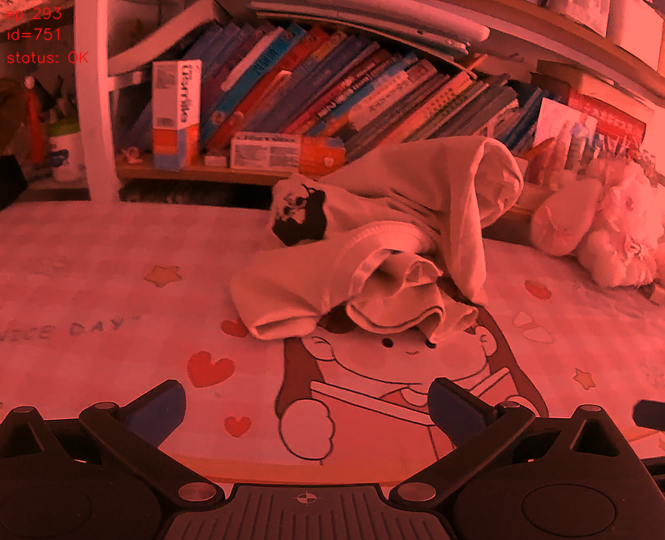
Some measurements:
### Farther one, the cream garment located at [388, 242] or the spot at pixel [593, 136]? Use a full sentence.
Between the cream garment located at [388, 242] and the spot at pixel [593, 136], the more distant from the lens is the spot at pixel [593, 136].

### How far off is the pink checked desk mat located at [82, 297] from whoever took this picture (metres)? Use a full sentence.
Along the camera's viewing axis, the pink checked desk mat located at [82, 297] is 0.278 m out.

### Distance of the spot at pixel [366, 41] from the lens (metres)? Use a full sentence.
The spot at pixel [366, 41] is at a depth of 0.430 m.

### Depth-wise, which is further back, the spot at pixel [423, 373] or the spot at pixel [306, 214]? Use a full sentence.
Of the spot at pixel [423, 373] and the spot at pixel [306, 214], the one sitting further away is the spot at pixel [306, 214].

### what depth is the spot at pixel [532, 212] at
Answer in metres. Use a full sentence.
In this image, the depth of the spot at pixel [532, 212] is roughly 0.489 m.

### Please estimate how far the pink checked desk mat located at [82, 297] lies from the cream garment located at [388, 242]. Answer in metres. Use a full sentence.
distance from the pink checked desk mat located at [82, 297] to the cream garment located at [388, 242] is roughly 0.265 m

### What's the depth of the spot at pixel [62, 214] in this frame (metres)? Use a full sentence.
From the lens, the spot at pixel [62, 214] is about 0.400 m away.

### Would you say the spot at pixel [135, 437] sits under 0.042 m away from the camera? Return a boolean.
false

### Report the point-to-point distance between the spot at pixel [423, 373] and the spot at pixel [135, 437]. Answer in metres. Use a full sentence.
The distance separating the spot at pixel [423, 373] and the spot at pixel [135, 437] is roughly 0.224 m.

